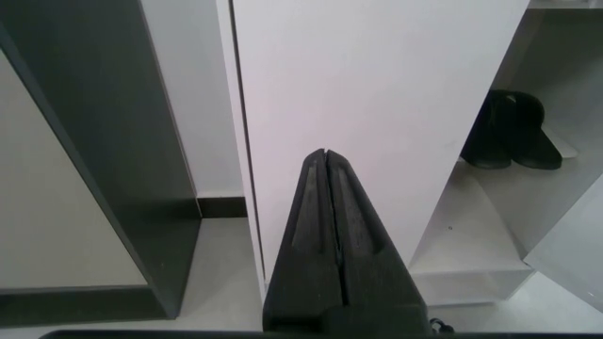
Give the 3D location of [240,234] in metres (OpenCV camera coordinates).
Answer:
(-0.156, 0.167, 0.855)

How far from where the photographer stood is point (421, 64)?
307 millimetres

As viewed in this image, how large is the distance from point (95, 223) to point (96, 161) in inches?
3.85

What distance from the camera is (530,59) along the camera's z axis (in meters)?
0.619

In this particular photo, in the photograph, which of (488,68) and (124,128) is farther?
(124,128)

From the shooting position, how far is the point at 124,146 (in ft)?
1.592

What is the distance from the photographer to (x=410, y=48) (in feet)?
0.971

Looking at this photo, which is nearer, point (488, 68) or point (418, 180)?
point (488, 68)

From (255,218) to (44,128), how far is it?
0.267m

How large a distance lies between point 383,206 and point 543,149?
0.287 m

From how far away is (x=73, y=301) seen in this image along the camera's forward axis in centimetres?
63.3

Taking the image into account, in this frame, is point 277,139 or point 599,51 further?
point 599,51

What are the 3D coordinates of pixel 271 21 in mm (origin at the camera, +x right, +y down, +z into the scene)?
(-22, -133, 268)

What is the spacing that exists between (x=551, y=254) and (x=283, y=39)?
2.064ft

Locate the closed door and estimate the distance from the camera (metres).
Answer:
[378, 94], 0.328 metres

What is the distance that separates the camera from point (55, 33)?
1.129ft

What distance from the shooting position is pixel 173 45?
0.592 metres

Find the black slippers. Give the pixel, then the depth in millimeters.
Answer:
[513,132], 523 millimeters

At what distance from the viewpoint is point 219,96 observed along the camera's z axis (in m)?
0.666
